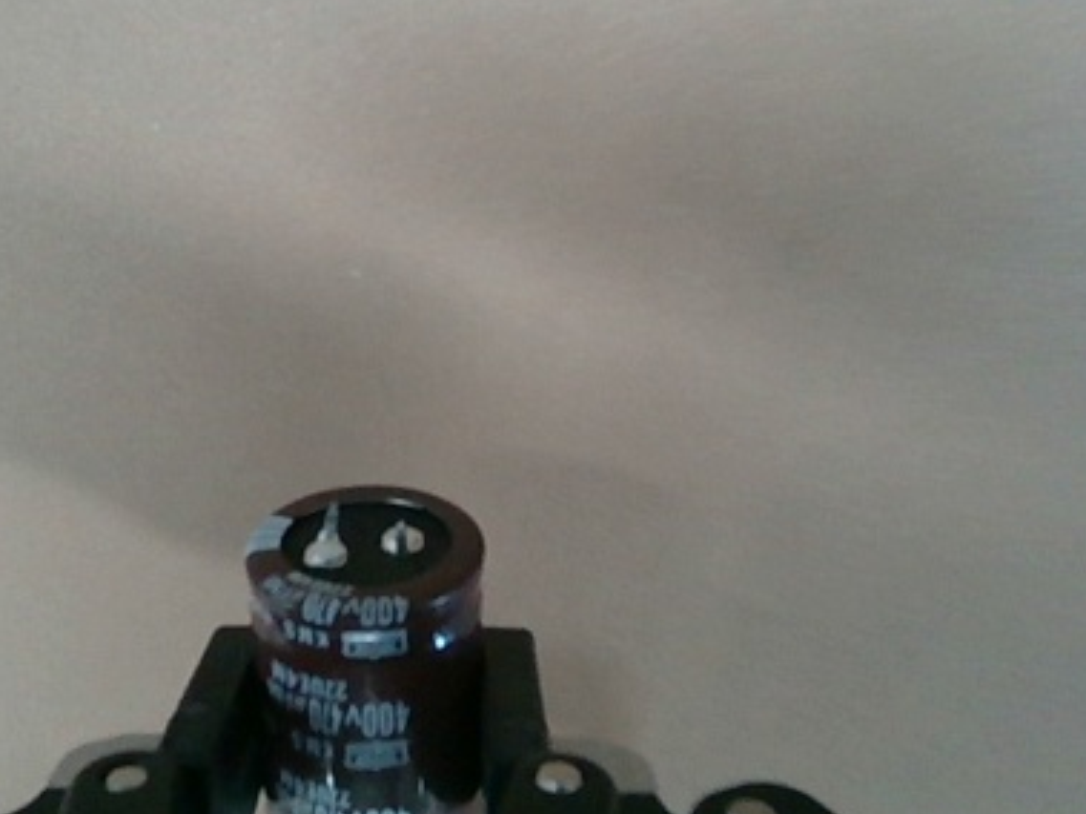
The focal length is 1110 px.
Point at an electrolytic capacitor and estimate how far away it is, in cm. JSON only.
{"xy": [362, 683], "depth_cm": 12.8}
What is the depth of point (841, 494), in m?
0.184
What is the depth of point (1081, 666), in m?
0.187
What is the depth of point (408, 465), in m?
0.196
